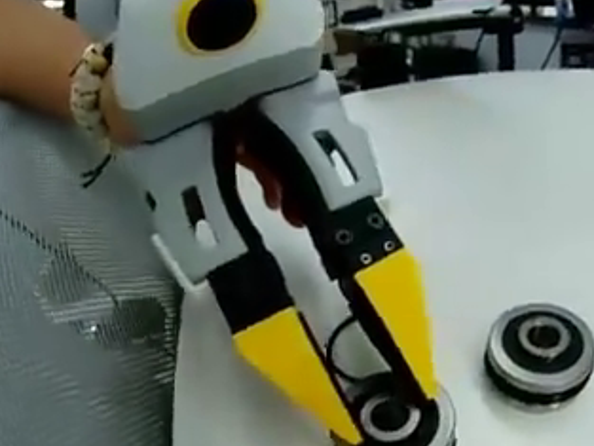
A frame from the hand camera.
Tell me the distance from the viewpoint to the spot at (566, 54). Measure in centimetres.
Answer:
The spot at (566, 54) sits about 145.1 centimetres away.
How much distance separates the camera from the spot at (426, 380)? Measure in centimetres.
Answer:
Close to 11.2 centimetres.
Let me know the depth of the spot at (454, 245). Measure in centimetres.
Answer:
Depth: 20.6 centimetres.
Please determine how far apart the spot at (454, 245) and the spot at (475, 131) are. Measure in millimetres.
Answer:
Roughly 182 millimetres.
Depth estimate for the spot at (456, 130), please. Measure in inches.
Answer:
13.8 inches, roughly.
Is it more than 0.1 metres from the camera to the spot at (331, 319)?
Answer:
yes
